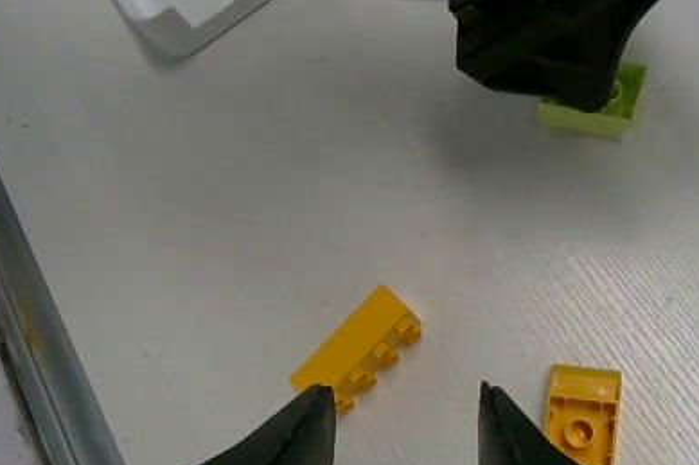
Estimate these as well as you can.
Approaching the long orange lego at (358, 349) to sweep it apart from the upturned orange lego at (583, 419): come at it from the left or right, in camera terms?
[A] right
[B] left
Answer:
[A]
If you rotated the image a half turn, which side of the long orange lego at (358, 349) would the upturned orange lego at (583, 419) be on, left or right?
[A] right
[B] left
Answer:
[B]
